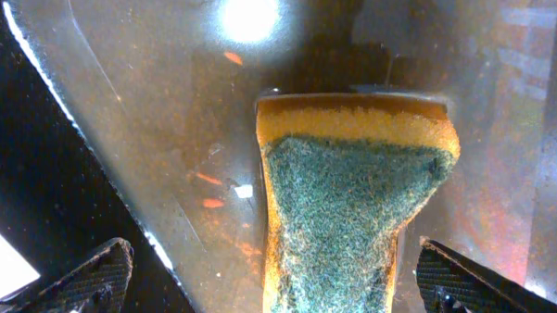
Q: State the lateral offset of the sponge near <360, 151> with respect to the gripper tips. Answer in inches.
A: Right: 0.9 inches.
